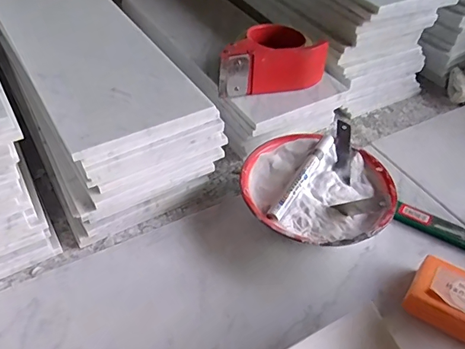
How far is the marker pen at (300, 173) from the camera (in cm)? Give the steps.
Edge pixels: (331, 135), (272, 218)
Real size across the line of sight ≈ 11.6 cm
Size in the image = √((331 - 272)² + (218 - 135)²) = 102 px
Focal length ≈ 440 px
Depth = focal length · real size / size in the image = 440 · 11.6 / 102 = 50.0 cm
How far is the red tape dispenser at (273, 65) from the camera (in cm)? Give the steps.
Edge pixels: (219, 64), (327, 52)
Real size across the line of sight ≈ 14.5 cm
Size in the image = √((327 - 219)² + (64 - 52)²) = 109 px
Depth = focal length · real size / size in the image = 440 · 14.5 / 109 = 58.5 cm
